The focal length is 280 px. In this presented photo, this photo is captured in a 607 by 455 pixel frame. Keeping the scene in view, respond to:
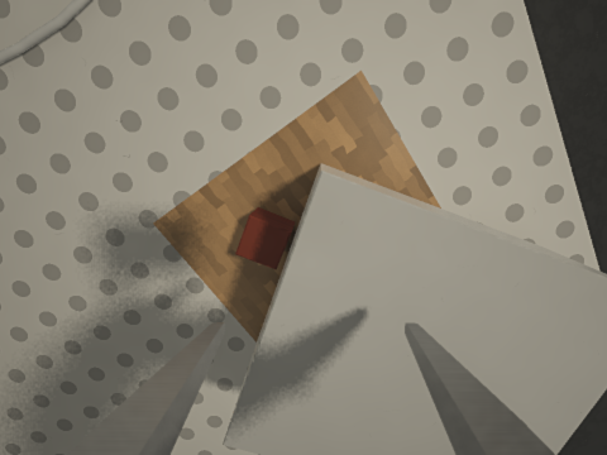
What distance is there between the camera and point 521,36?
0.631 ft

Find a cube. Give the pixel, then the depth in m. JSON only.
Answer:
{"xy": [264, 238], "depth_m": 0.209}

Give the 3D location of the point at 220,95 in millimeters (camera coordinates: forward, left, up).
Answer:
(217, 61, 99)

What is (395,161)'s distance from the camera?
0.220 metres

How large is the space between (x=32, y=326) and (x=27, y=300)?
0.089 ft

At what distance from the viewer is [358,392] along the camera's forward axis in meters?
0.166

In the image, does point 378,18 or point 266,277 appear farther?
point 266,277

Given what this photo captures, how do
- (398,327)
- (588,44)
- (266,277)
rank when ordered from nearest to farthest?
(398,327) → (266,277) → (588,44)

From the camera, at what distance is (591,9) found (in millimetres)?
781

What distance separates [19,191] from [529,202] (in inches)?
16.42

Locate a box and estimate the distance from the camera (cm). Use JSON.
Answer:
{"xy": [445, 283], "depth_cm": 14.5}

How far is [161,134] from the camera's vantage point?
8.96 inches

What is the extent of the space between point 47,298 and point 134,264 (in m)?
0.089

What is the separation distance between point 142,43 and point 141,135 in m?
0.064

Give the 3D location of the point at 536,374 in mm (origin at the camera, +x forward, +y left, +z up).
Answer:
(156, -138, -87)

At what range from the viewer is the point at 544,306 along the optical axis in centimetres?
14.5

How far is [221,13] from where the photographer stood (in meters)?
0.203

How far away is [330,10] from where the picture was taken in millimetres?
198
